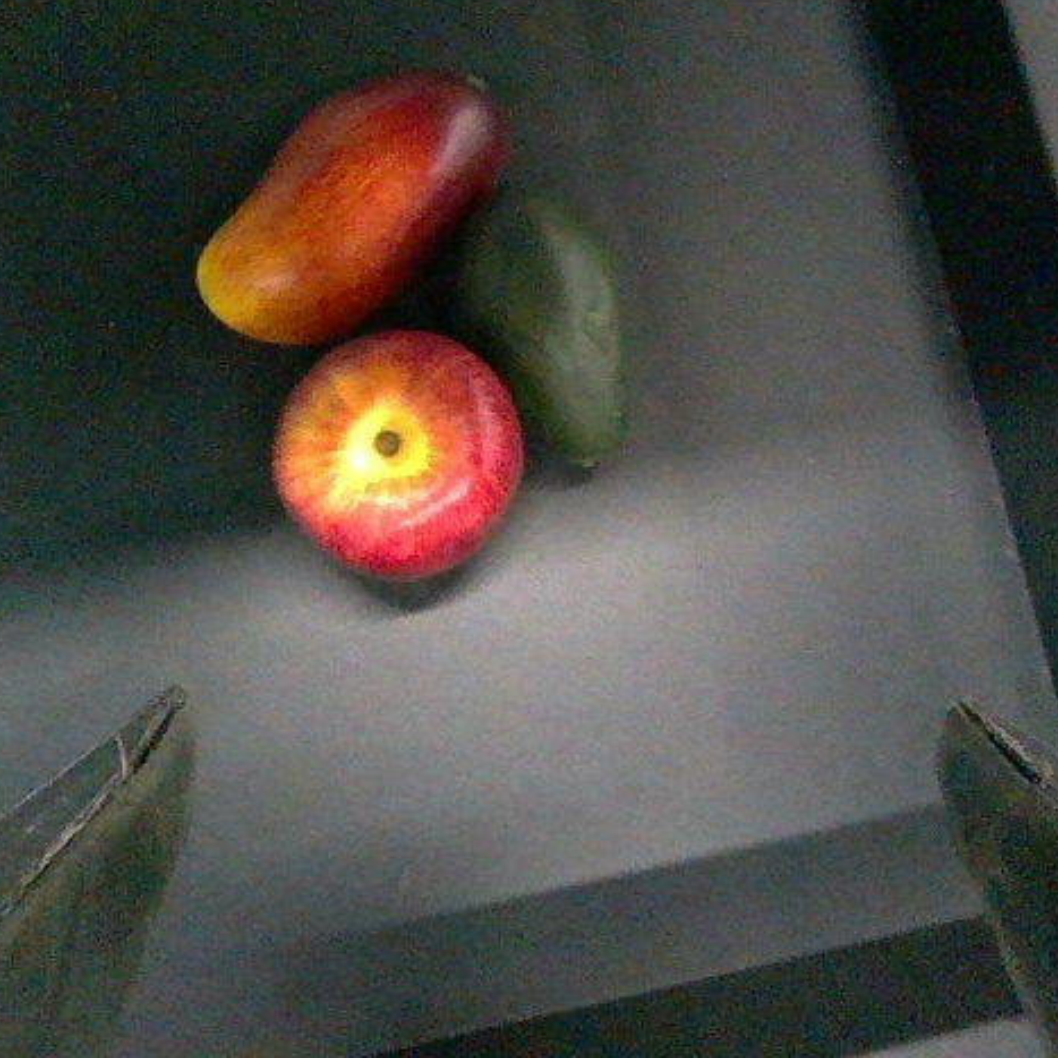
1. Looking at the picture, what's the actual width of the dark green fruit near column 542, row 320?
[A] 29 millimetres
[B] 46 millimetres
B
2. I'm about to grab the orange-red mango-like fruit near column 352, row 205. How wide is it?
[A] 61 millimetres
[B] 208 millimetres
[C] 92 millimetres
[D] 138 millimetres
A
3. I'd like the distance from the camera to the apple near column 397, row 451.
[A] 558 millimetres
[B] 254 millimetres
B
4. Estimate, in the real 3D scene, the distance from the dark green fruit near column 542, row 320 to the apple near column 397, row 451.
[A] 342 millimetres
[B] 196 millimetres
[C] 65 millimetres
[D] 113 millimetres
C
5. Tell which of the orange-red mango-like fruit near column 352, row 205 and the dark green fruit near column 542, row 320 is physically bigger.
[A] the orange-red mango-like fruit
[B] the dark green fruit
A
